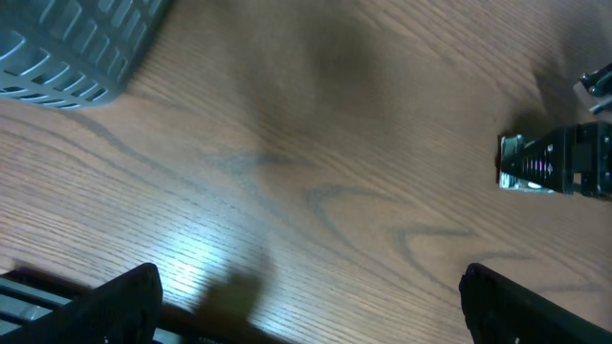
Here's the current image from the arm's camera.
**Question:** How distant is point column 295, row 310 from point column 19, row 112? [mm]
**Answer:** Just about 340 mm.

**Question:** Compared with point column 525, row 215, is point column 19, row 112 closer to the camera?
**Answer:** yes

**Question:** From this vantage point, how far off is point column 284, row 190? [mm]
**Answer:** That's 338 mm.

